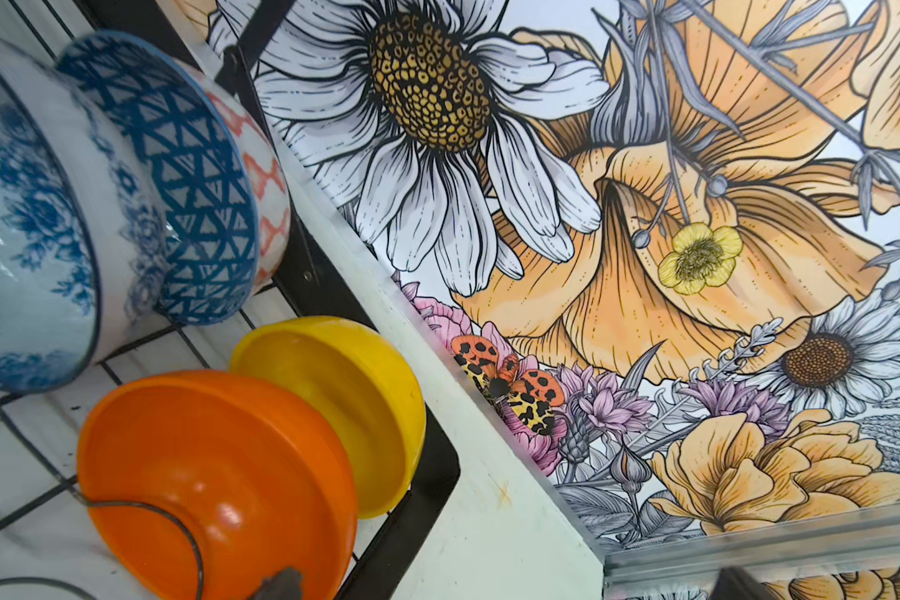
In the tool frame, the blue geometric bowl at column 140, row 95 is offset from the fingertips by sixteen centimetres to the left, ten centimetres up and fifteen centimetres forward.
The planar move that aligns the end effector with the floral bowl at column 40, row 214 is thirteen centimetres to the left and seven centimetres up.
The left/right gap between the gripper fingers and the yellow bowl at column 352, row 355 measures seven centimetres to the left.
The floral bowl at column 40, row 214 sits twelve centimetres from the camera.
The separation between the fingertips and the orange bowl at column 206, row 443 measures sixteen centimetres.
Counting only the direction the gripper points, the yellow bowl at column 352, row 355 is ahead of the jaw tips by eleven centimetres.
